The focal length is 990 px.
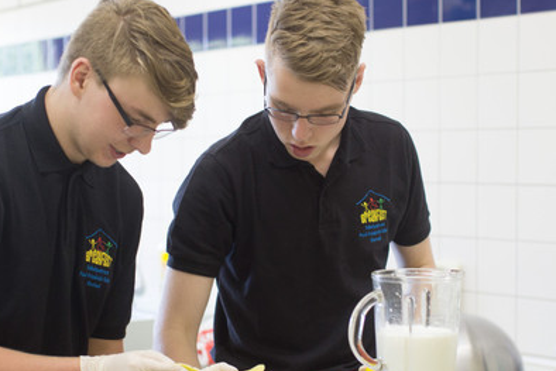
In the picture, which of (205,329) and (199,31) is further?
(199,31)

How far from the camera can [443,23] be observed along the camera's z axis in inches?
135

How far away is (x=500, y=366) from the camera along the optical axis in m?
2.93

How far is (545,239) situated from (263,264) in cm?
143

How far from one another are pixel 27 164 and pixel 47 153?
0.15 ft

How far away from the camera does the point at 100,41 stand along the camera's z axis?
1.75 meters

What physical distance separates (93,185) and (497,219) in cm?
178

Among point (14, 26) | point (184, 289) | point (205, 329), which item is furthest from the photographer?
point (14, 26)

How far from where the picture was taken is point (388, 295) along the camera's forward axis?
168 centimetres

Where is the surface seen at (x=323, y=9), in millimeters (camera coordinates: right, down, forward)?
(89, -341, 1927)

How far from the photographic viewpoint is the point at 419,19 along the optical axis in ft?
11.5

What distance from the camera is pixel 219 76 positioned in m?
4.37

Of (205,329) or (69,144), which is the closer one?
(69,144)

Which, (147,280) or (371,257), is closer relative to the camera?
(371,257)

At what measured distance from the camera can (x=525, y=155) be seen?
3221 millimetres

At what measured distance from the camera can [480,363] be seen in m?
2.90

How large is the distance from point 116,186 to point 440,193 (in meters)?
1.76

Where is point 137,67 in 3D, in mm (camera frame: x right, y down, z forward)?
(-244, -205, 1722)

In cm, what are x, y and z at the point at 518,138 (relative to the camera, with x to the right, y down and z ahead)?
(79, -15, 324)

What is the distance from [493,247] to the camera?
3.32 m

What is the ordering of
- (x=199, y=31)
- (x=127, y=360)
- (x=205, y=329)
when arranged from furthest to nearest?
(x=199, y=31) > (x=205, y=329) > (x=127, y=360)

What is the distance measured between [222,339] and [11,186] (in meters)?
0.64

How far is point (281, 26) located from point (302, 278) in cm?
53
